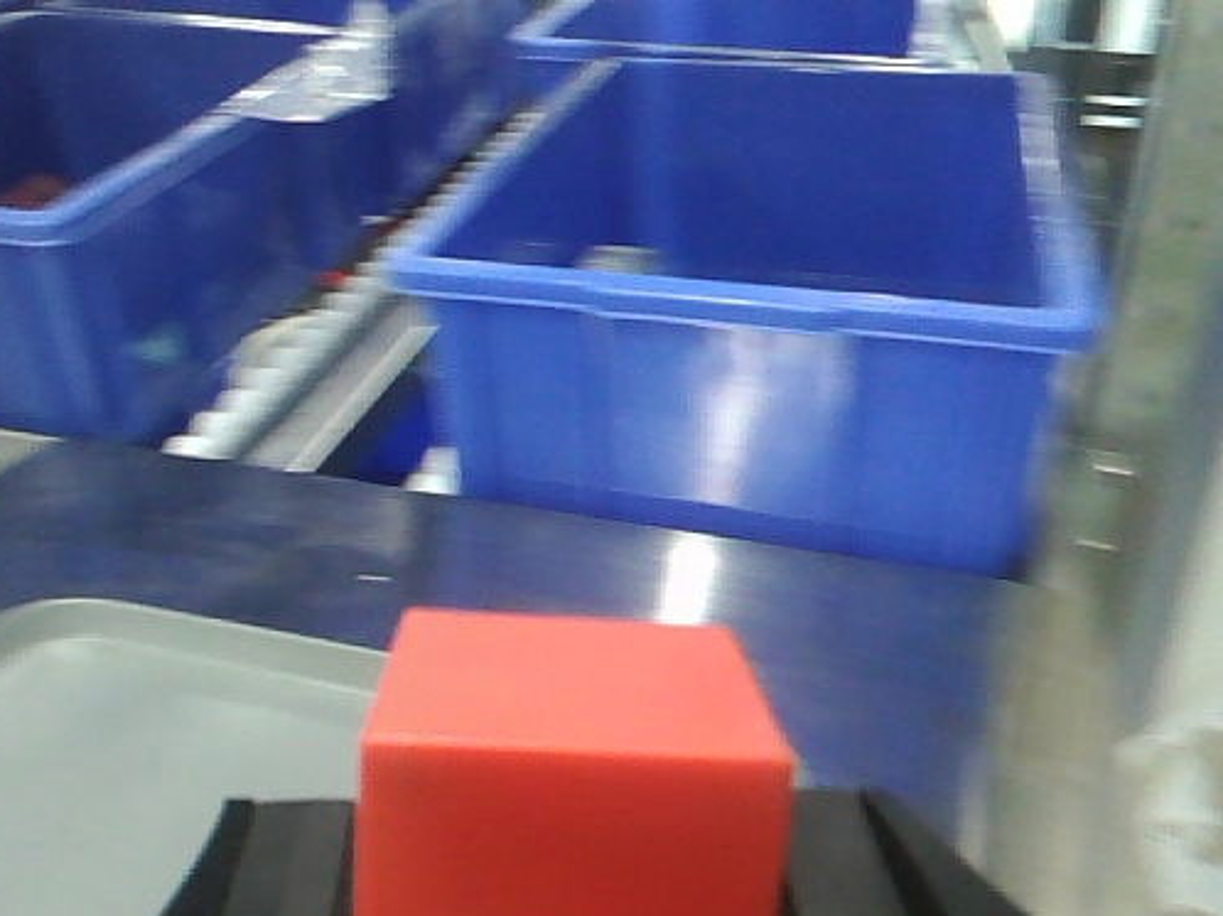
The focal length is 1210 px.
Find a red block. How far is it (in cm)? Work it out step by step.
Location: (570, 858)
Edges: (357, 857), (781, 878)
Apparent size = sqrt((781 - 357)**2 + (878 - 857)**2) = 425 px
Physical size ~ 3.4 cm
Depth = focal length * physical size / apparent size = 1210 * 3.4 / 425 = 9.7 cm
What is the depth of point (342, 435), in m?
0.782
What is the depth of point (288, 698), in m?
0.510
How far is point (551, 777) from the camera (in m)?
0.093
